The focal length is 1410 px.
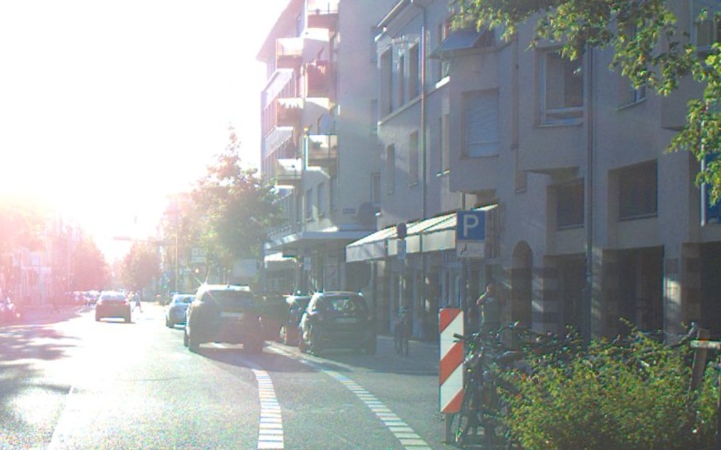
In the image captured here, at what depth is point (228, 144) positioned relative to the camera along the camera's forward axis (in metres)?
63.4

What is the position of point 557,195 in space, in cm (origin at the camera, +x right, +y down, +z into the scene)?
(444, -63, 3280)

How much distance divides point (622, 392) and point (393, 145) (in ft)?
129

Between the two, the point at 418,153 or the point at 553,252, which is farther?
the point at 418,153

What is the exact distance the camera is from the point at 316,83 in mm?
62845

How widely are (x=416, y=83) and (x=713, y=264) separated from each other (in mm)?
23543

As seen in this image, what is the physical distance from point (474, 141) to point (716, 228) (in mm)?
13894

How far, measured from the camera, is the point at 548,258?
1299 inches

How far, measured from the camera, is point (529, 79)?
31.0 m

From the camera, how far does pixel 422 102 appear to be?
150 feet

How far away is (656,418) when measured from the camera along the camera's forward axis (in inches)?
427

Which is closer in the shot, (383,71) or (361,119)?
(383,71)

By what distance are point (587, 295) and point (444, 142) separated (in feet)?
45.8

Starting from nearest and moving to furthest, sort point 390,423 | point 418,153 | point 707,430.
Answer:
point 707,430, point 390,423, point 418,153

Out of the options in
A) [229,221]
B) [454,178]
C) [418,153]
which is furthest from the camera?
[229,221]

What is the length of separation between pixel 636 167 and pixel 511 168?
311 inches

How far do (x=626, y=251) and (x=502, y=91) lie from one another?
334 inches

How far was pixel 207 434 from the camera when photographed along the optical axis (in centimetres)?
1446

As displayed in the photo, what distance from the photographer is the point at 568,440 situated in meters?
10.5

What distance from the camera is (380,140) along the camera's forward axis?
5283cm

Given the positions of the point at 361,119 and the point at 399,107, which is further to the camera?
the point at 361,119

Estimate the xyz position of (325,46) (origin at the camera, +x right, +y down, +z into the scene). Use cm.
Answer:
(-169, -799, 6663)

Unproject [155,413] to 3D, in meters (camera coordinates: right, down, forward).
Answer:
(-2.47, 2.17, 16.80)
